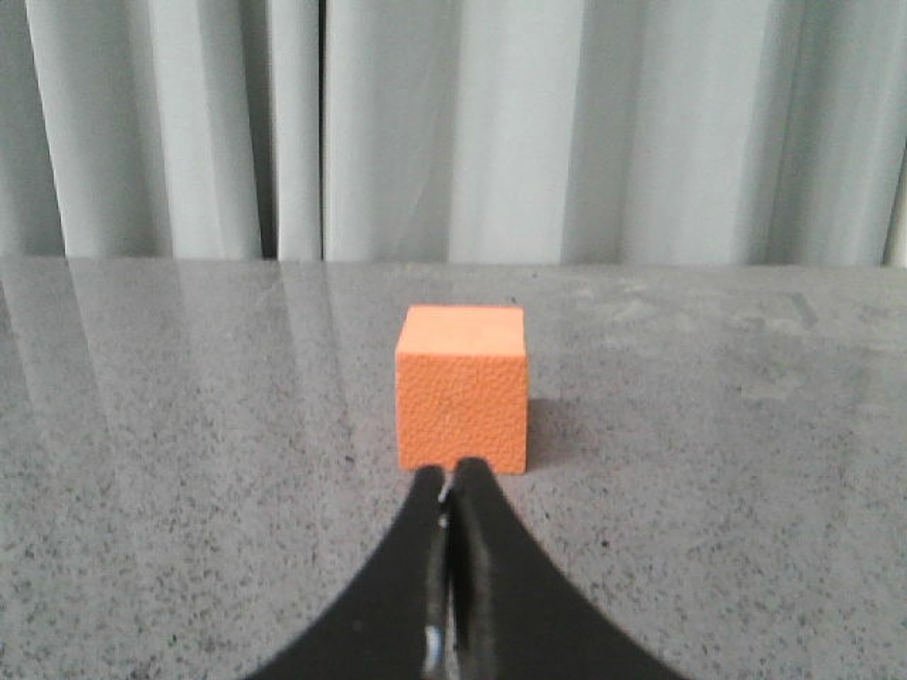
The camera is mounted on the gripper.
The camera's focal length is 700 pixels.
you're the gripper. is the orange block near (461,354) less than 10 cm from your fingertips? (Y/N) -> N.
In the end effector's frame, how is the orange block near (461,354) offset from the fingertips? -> Right: 0.1 cm / down: 4.9 cm / forward: 18.2 cm.
